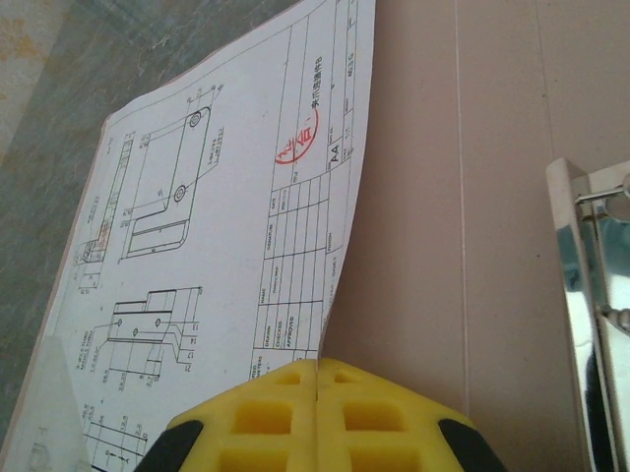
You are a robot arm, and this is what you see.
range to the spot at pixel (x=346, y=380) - 8.1 cm
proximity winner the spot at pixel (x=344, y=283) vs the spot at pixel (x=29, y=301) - the spot at pixel (x=344, y=283)
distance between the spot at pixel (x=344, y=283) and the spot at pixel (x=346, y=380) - 3.5 cm
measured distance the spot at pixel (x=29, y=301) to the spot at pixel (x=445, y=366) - 26.8 cm
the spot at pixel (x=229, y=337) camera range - 12.7 cm
